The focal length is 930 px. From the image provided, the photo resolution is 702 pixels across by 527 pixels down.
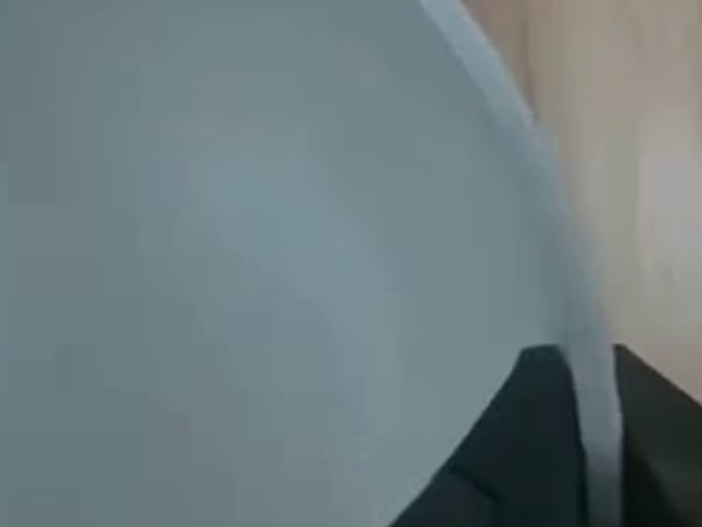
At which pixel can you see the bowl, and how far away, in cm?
(41,219), 15.4 cm

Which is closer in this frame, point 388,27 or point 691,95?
point 388,27

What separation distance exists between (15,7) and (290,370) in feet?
0.220

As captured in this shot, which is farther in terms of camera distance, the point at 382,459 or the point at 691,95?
the point at 691,95

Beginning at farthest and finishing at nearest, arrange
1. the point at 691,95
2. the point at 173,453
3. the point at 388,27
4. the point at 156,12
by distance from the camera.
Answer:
1. the point at 691,95
2. the point at 173,453
3. the point at 156,12
4. the point at 388,27

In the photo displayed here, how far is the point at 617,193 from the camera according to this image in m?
0.232

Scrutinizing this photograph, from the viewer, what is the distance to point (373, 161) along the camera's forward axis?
131 millimetres

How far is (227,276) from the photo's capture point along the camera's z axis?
0.493 ft

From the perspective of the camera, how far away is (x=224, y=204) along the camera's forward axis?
0.147 metres

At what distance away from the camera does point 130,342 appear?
155 mm

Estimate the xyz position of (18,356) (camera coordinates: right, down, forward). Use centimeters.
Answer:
(-5.2, 1.5, 15.7)

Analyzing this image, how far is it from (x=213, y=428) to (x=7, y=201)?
48 millimetres

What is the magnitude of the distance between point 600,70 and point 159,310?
13.6 cm

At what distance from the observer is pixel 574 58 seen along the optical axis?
23.5 centimetres

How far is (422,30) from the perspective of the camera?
10.5cm

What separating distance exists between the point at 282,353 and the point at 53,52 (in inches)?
2.23

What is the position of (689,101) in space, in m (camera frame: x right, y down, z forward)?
(0.087, -0.042, 0.230)

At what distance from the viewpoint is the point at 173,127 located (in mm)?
145
